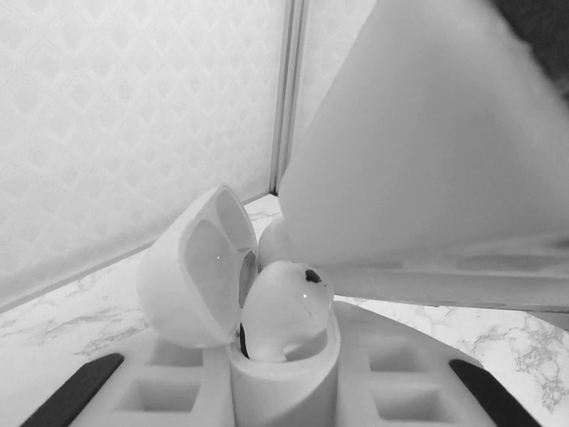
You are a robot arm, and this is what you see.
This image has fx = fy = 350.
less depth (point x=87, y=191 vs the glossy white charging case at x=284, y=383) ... The glossy white charging case at x=284, y=383
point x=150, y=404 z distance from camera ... 0.061 meters
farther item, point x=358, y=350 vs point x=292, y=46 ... Point x=292, y=46
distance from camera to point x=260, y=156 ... 0.836 meters
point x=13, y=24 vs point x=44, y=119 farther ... Point x=44, y=119
